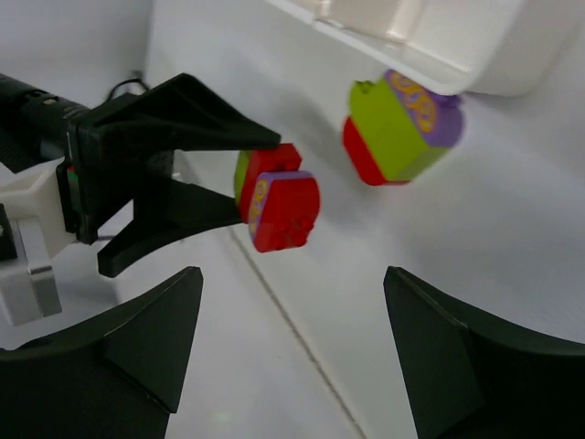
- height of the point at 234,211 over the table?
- Relative to the table, the height of the point at 234,211 is 9.8 cm.
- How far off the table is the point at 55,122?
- The point at 55,122 is 21.3 cm above the table.
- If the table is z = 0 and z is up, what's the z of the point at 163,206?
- Relative to the table, the height of the point at 163,206 is 14.6 cm.
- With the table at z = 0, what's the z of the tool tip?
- To bring its tips level with the table, the hand must descend 15.0 cm.
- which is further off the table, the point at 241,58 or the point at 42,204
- The one that's higher is the point at 42,204.
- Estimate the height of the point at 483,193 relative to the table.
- The point at 483,193 is 0.0 cm above the table.
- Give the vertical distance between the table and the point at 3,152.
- Measured up from the table, the point at 3,152 is at 23.8 cm.
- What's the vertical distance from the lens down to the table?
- The camera is 24.1 cm above the table.
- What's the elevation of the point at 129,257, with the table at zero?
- The point at 129,257 is 17.8 cm above the table.
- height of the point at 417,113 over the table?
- Relative to the table, the height of the point at 417,113 is 3.1 cm.
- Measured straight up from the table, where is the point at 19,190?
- The point at 19,190 is 23.4 cm above the table.
